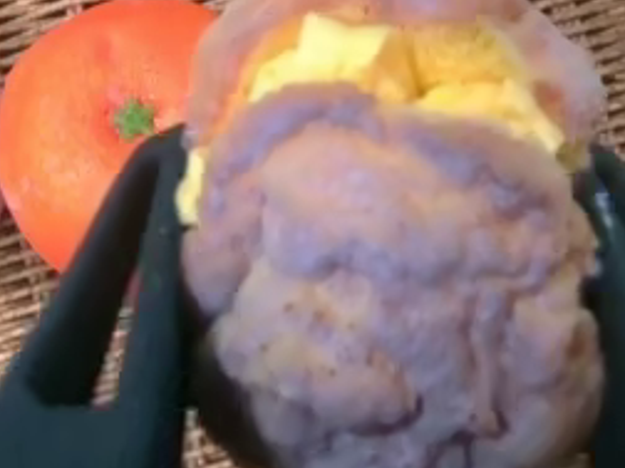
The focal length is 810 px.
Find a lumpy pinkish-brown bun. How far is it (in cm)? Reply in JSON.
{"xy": [393, 243], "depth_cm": 9.3}
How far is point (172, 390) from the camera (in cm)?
9.6
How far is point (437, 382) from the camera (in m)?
0.094
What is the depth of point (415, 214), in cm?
9.4
